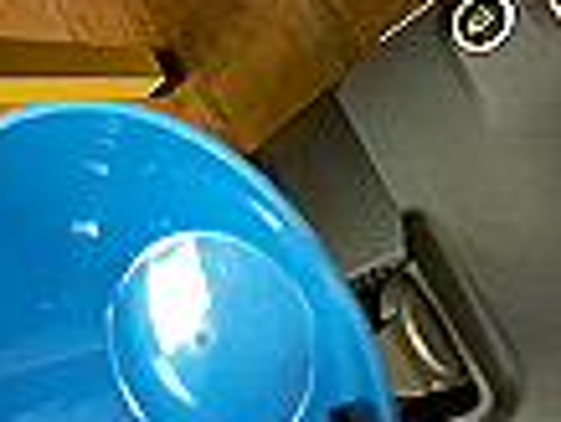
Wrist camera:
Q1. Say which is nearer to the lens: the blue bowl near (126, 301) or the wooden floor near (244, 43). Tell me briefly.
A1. The blue bowl.

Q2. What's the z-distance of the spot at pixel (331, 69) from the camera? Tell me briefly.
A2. 85.4 cm.

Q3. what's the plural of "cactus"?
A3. It's "cacti", though "cactuses" is also accepted.

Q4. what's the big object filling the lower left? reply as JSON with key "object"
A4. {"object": "blue bowl"}

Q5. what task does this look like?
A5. It looks like the gripper is handling or working right next to a container, though one frame doesn't show the exact goal.

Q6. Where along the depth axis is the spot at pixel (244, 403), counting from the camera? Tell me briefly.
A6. About 16.6 cm from the camera.

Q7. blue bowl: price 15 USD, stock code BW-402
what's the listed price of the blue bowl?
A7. 15 USD

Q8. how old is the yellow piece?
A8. I can't tell its age from a photo.

